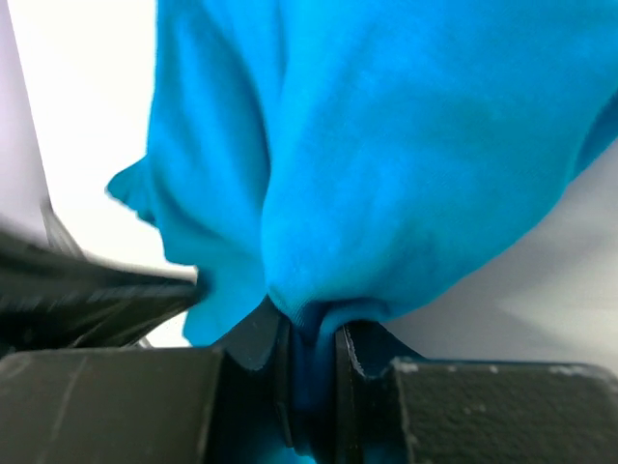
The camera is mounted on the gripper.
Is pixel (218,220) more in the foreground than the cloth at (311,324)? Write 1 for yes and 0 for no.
0
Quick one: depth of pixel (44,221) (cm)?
Its depth is about 61.6 cm.
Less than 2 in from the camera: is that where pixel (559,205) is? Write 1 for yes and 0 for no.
0
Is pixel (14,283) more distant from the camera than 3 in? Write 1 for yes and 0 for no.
1
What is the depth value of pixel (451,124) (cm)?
Maybe 10.3 cm.
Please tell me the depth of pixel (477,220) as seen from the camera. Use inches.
That's 4.2 in.
